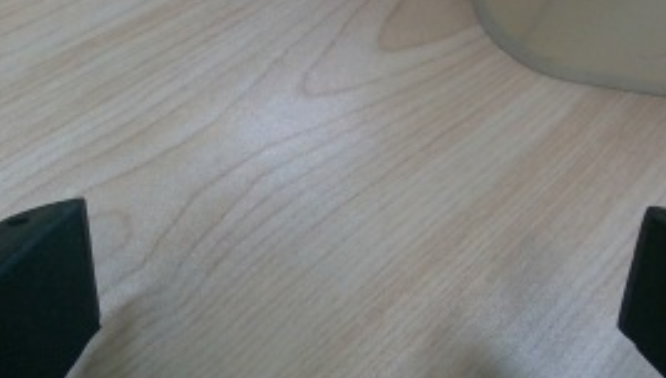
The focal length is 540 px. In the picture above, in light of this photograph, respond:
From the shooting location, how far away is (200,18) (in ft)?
0.468

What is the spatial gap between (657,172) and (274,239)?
0.104m

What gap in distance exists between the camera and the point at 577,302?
12.2 cm

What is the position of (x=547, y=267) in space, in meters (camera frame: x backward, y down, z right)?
(-0.125, 0.018, 0.049)

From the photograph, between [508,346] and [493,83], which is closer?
[508,346]

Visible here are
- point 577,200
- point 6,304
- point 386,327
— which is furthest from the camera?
point 577,200

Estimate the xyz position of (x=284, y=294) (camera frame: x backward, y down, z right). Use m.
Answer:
(-0.109, 0.022, -0.010)

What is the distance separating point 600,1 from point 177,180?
11.8 centimetres

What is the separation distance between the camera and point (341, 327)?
10.8 centimetres

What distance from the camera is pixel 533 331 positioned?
116mm

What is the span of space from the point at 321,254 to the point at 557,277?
5.4cm

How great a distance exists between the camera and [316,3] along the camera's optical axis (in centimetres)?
15.4

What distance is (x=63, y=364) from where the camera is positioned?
7.6 centimetres

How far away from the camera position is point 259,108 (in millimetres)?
132

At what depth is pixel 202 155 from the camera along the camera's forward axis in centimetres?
12.2

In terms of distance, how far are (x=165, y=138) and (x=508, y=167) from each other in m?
0.084

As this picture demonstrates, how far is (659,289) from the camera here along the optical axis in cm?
8.3

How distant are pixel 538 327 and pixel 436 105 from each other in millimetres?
60

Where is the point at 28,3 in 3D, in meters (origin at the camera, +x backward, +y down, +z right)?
(-0.134, -0.047, -0.077)

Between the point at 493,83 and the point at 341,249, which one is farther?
the point at 493,83

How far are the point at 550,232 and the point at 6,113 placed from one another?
12.8 cm

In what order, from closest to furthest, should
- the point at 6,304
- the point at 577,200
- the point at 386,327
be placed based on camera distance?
the point at 6,304, the point at 386,327, the point at 577,200

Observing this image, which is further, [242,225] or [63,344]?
[242,225]
